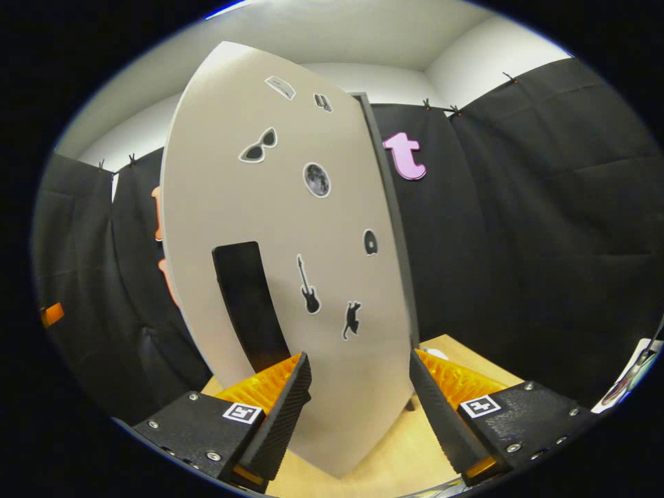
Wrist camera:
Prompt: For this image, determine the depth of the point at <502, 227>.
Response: Roughly 92.5 cm.

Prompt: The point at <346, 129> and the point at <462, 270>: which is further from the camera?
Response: The point at <462, 270> sits farther back.

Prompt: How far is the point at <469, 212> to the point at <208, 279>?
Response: That's roughly 126.5 cm.

